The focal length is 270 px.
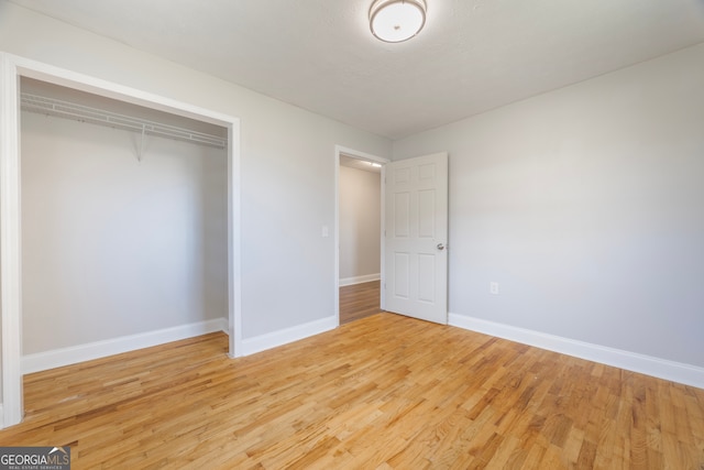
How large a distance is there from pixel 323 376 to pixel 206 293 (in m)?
1.80

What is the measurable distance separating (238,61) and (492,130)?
2615 millimetres

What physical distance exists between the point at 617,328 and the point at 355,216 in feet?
14.4

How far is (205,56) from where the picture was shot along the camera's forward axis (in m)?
2.07

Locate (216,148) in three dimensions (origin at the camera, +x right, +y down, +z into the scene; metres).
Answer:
(-1.60, -1.02, 3.14)

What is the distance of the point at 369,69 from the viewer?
2.22m

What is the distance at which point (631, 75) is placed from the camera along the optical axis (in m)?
2.20

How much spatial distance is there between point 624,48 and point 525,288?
210 centimetres

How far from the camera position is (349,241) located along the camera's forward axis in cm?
579

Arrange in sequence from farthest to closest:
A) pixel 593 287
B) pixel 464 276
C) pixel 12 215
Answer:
pixel 464 276, pixel 593 287, pixel 12 215

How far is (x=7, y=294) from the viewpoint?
1.54m

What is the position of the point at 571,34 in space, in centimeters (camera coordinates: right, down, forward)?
(150, -137, 183)

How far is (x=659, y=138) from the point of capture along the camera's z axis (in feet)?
6.91

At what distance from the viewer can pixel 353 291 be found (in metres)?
5.13

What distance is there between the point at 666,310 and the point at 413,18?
9.34ft

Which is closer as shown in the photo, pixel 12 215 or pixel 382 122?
pixel 12 215

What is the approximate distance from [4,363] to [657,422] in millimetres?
3876

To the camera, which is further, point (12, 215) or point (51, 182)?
point (51, 182)

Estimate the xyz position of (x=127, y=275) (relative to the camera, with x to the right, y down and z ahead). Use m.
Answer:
(-2.21, 0.40, 2.62)

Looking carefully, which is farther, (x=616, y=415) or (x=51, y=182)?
(x=51, y=182)

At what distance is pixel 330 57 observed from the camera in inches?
81.6

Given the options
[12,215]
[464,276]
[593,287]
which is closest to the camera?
[12,215]

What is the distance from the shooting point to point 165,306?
2822 mm
